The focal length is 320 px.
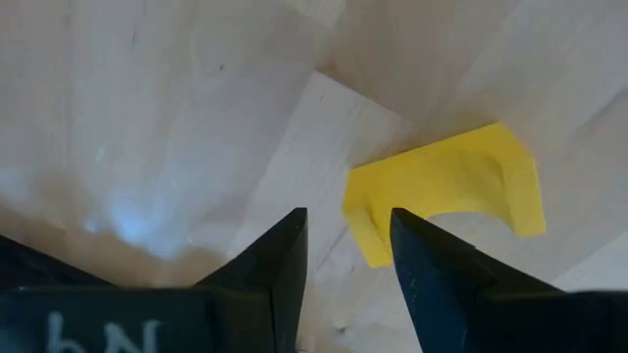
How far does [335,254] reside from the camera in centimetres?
16.1

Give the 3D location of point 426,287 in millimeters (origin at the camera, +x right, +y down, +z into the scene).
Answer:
(28, 27, 77)

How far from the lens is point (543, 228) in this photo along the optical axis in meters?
0.109

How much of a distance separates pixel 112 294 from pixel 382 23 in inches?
4.24

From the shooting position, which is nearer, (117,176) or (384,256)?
(384,256)

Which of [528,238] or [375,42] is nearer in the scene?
[375,42]

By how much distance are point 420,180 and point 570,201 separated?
0.214 ft

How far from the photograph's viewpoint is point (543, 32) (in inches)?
4.01

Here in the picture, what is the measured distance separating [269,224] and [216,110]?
6.0cm

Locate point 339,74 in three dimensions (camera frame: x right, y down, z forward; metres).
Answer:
(0.010, -0.038, 0.118)

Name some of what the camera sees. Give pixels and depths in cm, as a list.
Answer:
- yellow block (445,191): 11.7 cm

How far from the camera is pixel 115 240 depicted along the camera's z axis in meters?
0.182

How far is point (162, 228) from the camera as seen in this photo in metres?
0.171

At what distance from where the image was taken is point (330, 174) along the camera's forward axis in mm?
139

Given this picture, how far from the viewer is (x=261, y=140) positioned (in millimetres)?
136

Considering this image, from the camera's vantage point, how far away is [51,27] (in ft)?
0.414

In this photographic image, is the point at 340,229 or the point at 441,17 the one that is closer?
the point at 441,17

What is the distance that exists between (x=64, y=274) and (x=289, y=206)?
16.1cm
